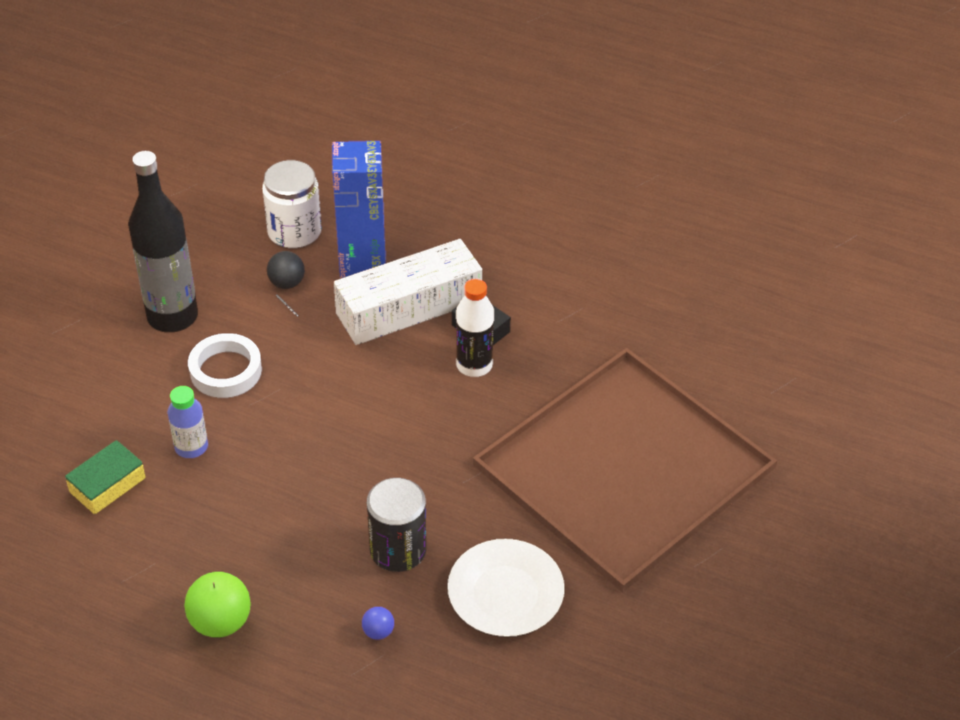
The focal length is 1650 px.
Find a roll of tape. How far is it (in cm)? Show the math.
Pixel: (227, 384)
Edge pixels: (189, 370), (260, 360)
Span in the image = sqrt((260 - 189)**2 + (370 - 360)**2) = 72 px
Real span ~ 10.1 cm
Depth = focal length * real span / span in the image = 1650 * 10.1 / 72 = 231.5 cm
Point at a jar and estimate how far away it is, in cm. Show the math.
Pixel: (292, 204)
Edge pixels: (287, 161), (296, 247)
Span in the image = sqrt((296 - 287)**2 + (247 - 161)**2) = 86 px
Real span ~ 13.1 cm
Depth = focal length * real span / span in the image = 1650 * 13.1 / 86 = 251.3 cm
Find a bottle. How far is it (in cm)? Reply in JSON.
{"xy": [475, 330], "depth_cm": 229.0}
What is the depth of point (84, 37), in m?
2.89
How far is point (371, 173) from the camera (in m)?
2.33
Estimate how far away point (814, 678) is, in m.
2.03
